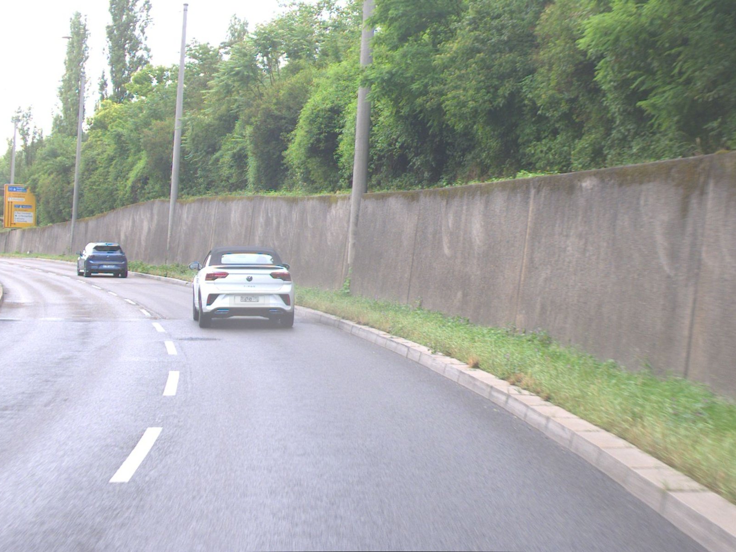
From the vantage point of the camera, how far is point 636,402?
40.9 ft

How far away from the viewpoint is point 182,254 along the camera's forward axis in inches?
2758

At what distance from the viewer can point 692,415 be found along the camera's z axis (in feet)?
36.7

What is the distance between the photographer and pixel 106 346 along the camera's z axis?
2357 cm

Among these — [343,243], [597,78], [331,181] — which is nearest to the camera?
[597,78]

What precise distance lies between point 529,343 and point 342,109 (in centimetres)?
2616

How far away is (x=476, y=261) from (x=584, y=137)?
2.82m

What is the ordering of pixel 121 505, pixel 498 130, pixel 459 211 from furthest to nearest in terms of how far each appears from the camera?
pixel 498 130 → pixel 459 211 → pixel 121 505

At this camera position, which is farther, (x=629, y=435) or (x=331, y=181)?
(x=331, y=181)

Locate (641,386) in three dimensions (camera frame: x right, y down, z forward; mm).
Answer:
(2476, 997, 14289)

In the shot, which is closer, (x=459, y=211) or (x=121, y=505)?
(x=121, y=505)

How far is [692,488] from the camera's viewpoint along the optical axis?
30.3 feet

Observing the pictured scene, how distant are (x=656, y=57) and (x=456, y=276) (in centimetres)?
796

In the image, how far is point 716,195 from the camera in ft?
47.6

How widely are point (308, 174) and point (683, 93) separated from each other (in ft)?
118

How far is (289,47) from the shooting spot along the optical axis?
2493 inches

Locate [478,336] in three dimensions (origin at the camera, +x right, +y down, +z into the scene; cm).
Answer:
(143, 78, 2039)

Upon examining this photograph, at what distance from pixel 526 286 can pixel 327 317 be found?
10648 mm

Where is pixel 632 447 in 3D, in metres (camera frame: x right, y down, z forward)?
(1.88, 1.21, 11.17)

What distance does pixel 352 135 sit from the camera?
1802 inches

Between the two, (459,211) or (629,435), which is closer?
(629,435)

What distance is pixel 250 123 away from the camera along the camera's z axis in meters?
65.8

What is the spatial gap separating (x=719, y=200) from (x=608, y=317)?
144 inches
